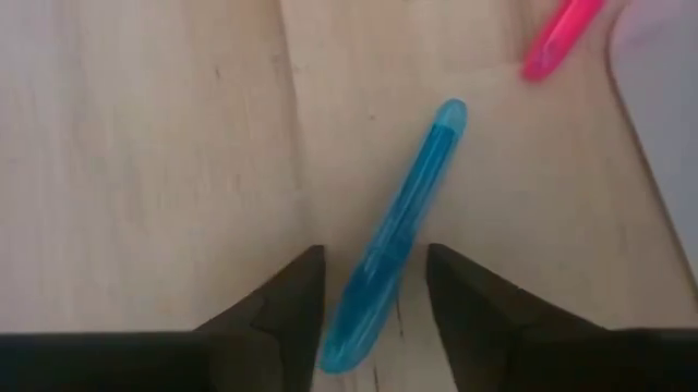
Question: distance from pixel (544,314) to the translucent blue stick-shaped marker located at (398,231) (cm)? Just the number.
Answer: 4.8

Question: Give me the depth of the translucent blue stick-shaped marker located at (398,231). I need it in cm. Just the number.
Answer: 10.6

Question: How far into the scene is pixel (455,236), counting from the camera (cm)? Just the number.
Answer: 11.0

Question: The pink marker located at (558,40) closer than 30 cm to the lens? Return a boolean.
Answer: True

